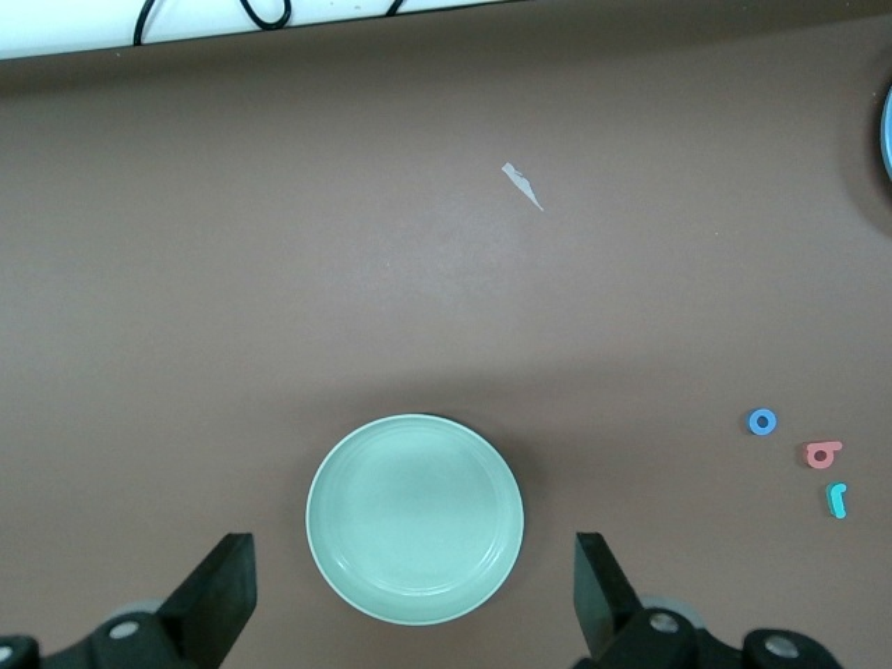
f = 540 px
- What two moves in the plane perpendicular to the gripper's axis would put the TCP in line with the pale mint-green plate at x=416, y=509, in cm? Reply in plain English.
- The in-plane displacement from the gripper axis to the pale mint-green plate at x=416, y=509 amounts to 2.3 cm left and 12.8 cm down.
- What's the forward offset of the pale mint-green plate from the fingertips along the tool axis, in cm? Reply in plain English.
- Along the tool axis, the pale mint-green plate sits beyond the tool tip by 33.7 cm.
